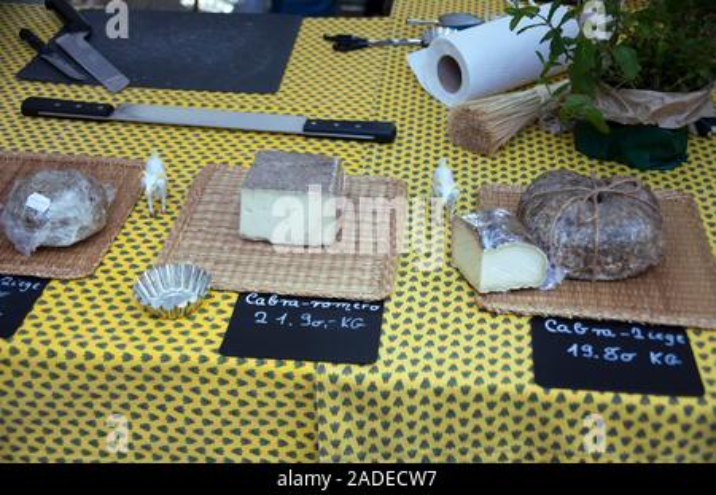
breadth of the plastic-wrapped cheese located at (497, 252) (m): 0.1
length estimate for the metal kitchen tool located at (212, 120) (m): 0.5
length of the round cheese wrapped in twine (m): 0.2
